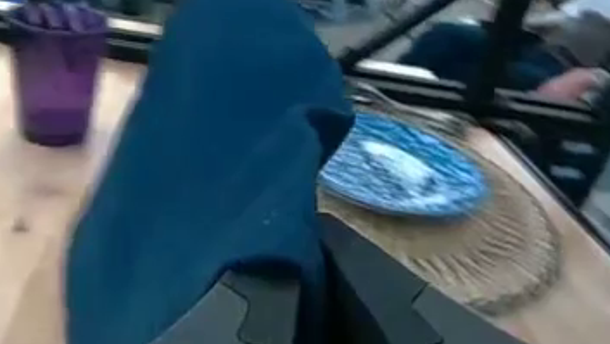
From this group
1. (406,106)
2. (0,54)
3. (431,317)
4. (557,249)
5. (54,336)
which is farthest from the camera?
(406,106)

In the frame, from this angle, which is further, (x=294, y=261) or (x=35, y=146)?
(x=35, y=146)

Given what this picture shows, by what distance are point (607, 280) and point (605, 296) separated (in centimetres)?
2.7

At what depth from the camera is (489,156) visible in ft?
2.340

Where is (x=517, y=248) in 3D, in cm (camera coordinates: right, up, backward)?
(19.1, -6.8, -53.2)

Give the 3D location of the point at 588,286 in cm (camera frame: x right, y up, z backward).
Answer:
(24.1, -9.7, -51.0)

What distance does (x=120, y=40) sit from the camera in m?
0.740

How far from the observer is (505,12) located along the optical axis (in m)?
0.767

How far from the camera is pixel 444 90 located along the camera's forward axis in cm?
85.1

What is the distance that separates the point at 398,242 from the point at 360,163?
0.110 m

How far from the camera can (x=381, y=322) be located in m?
0.067

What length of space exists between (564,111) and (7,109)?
760mm

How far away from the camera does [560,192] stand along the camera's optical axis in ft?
2.186

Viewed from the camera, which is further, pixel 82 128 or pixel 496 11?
pixel 496 11

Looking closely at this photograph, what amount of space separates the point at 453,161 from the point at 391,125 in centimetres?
9.5

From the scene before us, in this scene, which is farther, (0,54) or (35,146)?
(0,54)

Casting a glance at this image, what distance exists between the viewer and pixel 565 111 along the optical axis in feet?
2.847

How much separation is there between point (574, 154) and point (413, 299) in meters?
0.910

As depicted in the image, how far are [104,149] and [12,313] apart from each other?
21.9 centimetres

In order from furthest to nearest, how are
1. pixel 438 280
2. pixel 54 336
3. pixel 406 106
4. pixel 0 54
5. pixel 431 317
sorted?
1. pixel 406 106
2. pixel 0 54
3. pixel 438 280
4. pixel 54 336
5. pixel 431 317

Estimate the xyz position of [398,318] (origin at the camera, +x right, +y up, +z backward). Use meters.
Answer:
(0.011, -0.017, -0.068)

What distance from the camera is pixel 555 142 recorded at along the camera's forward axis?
2.868 feet

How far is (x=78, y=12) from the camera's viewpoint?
1.574 ft
